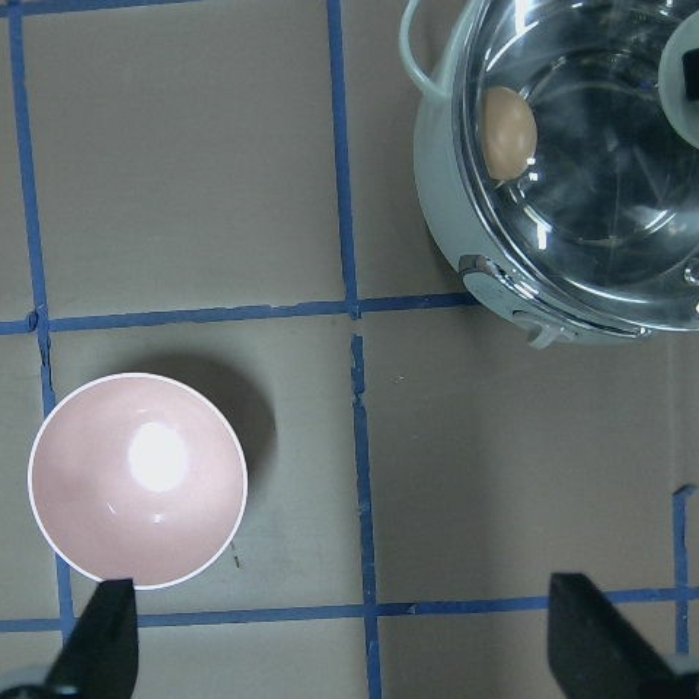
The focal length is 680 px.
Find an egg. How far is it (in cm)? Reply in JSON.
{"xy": [508, 124], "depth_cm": 42.6}
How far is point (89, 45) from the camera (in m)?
0.506
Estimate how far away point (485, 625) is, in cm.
52.6
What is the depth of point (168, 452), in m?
0.517
